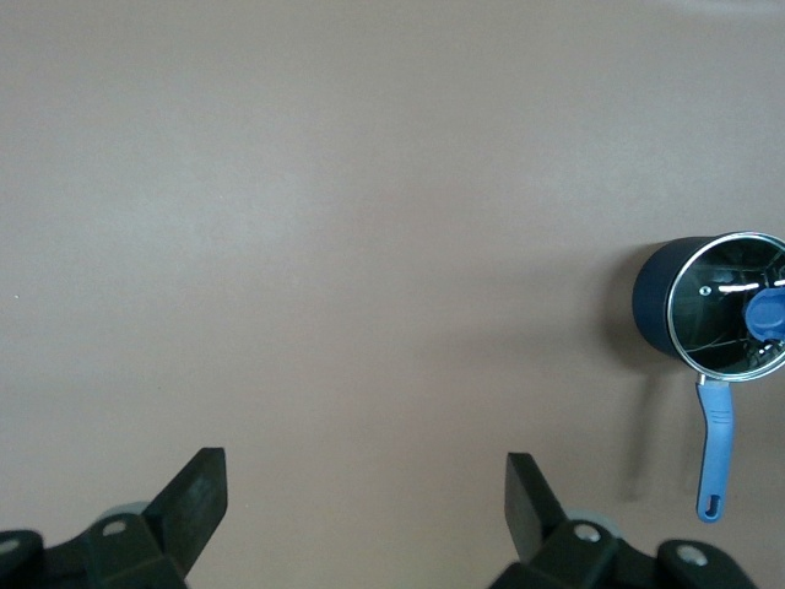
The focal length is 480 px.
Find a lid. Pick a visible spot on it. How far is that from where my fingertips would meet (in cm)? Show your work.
Where the fingertips would meet: at (366, 479), depth ≈ 16.4 cm
Lid: at (729, 287), depth ≈ 57.7 cm
Ahead = object depth − fingertip depth = 57.7 − 16.4 = 41.3 cm
Right of the fingertips ≈ 41.8 cm
Down from the fingertips ≈ -7.7 cm
Straight-line distance = √(ahead² + right² + down²) = √(41.3² + 41.8² + (-7.7)²) = 59.3 cm
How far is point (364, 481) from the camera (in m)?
0.638
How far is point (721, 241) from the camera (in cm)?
52.8
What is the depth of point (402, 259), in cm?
60.3
